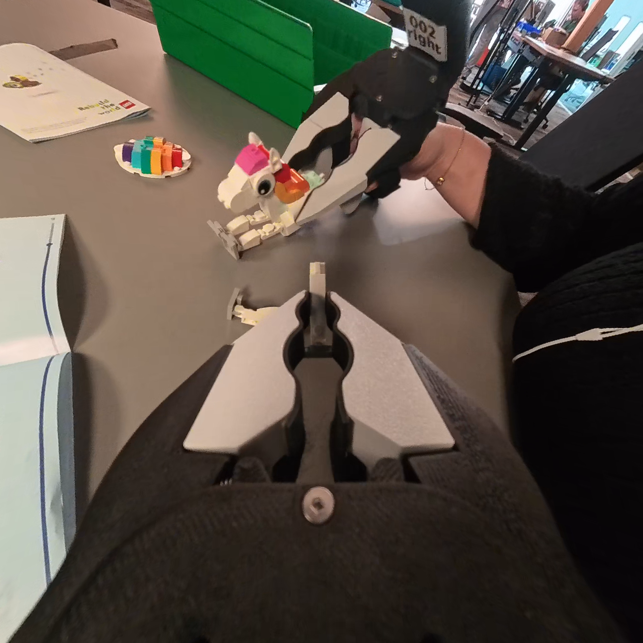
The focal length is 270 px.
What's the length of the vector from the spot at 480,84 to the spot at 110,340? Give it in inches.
around 234.3 in
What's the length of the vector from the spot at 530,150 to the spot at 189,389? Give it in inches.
around 46.5 in
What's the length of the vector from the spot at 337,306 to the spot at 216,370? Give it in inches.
around 2.3 in
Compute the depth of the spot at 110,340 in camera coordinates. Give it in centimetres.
around 15.9 cm
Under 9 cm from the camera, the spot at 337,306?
no
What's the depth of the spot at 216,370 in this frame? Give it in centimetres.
around 8.5 cm
